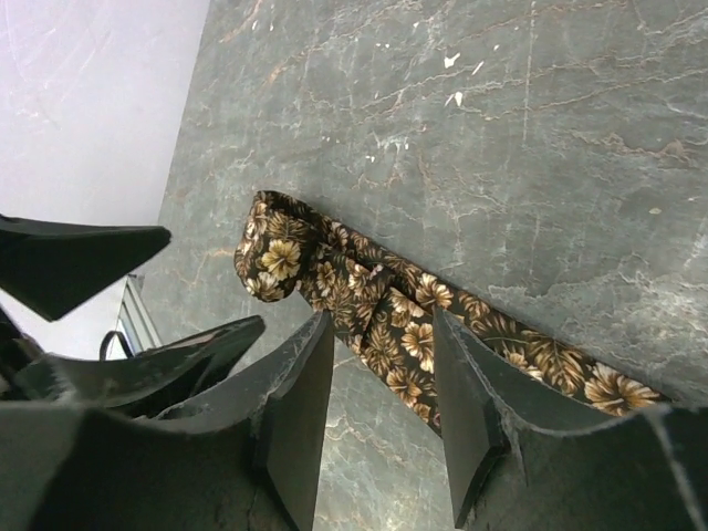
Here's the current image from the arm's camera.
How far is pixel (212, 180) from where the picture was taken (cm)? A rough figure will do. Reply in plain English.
Along the camera's viewing axis, pixel (212, 180) is 53 cm out.
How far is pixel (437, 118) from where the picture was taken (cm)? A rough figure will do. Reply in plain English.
Along the camera's viewing axis, pixel (437, 118) is 26 cm out.
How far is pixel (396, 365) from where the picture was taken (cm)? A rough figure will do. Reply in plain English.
Along the camera's viewing axis, pixel (396, 365) is 25 cm out.
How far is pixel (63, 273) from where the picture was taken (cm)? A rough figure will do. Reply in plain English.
Along the camera's viewing axis, pixel (63, 273) is 25 cm out.
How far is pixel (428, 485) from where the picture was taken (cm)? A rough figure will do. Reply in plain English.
Along the camera's viewing axis, pixel (428, 485) is 23 cm out.
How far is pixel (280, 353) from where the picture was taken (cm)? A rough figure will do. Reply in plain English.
Along the camera's viewing axis, pixel (280, 353) is 11 cm out.
